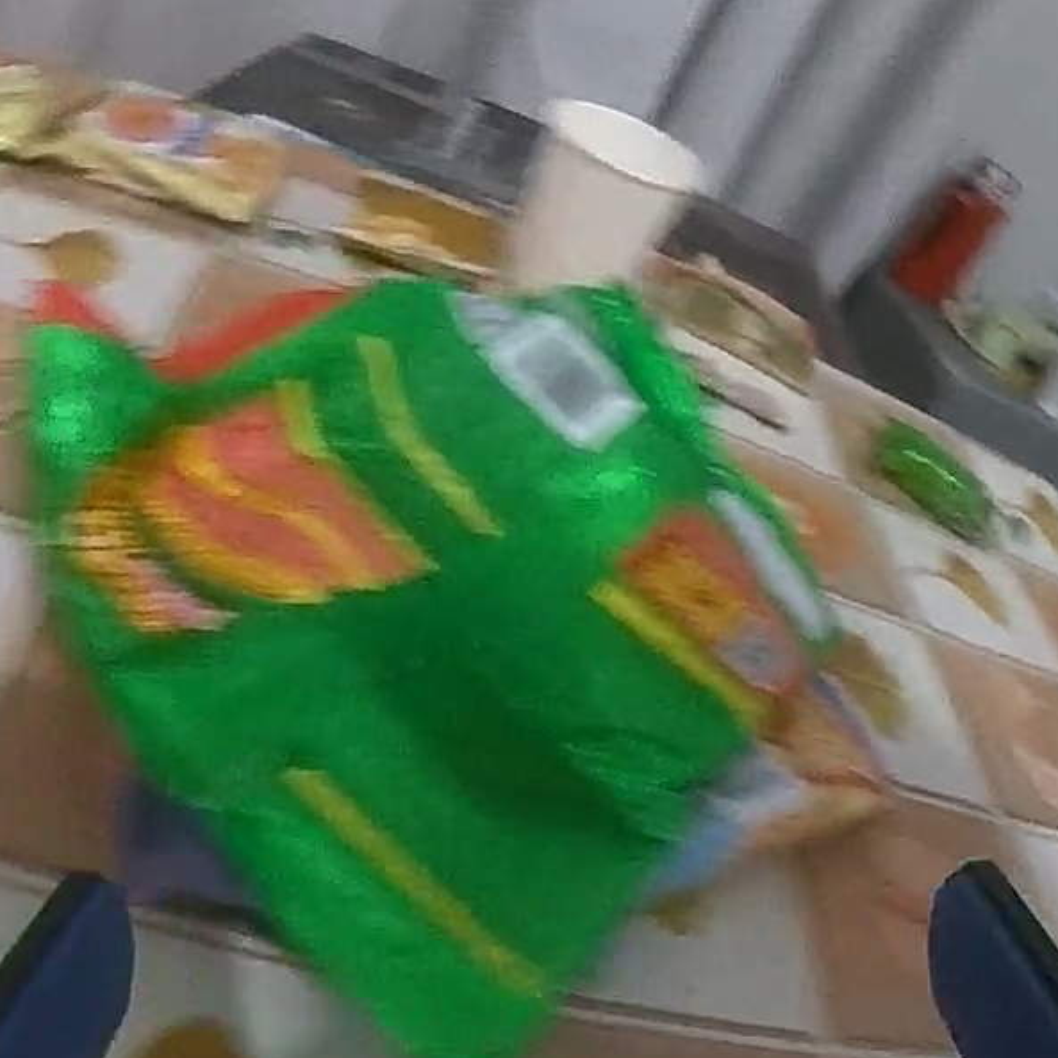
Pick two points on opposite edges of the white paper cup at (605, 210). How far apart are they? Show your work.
True size ≈ 6.8 cm
Edge pixels: (520, 187), (670, 228)
Size in the image = √((670 − 520)² + (228 − 187)²) = 156 px
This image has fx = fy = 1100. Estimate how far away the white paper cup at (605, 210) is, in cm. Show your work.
Distance = focal length × true size ÷ size in the image = 1100 × 6.8 ÷ 156 = 47.9 cm
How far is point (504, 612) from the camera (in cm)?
26.5
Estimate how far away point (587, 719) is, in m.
0.251
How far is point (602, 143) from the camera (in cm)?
44.8
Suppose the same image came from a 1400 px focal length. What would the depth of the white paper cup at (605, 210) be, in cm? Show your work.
Distance = focal length × true size ÷ size in the image = 1400 × 6.8 ÷ 156 = 61.0 cm
